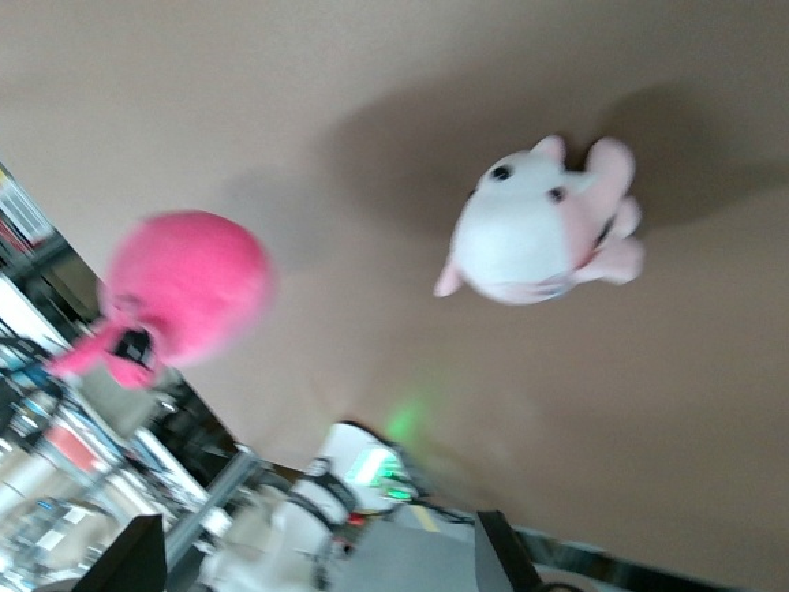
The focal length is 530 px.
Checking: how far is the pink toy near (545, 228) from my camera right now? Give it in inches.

That's 14.5 inches.

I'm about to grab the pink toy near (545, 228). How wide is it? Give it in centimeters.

10.8 centimeters

